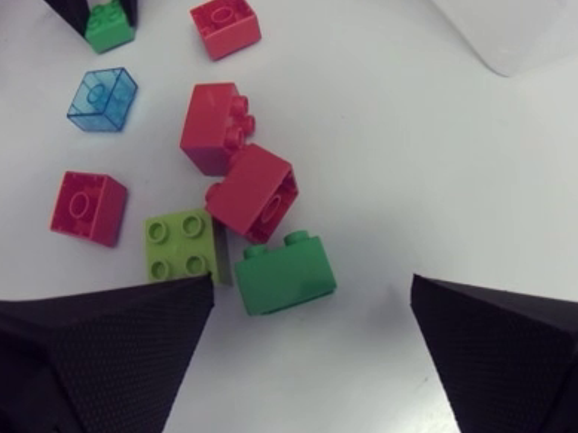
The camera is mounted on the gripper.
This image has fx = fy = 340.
[INFO] width across the dark green brick at x=287, y=274 (cm): 2.1
[INFO] the dark green brick at x=287, y=274 → the lime brick at x=183, y=246 length (cm): 4.7
[INFO] the dark green brick at x=287, y=274 length (cm): 3.3
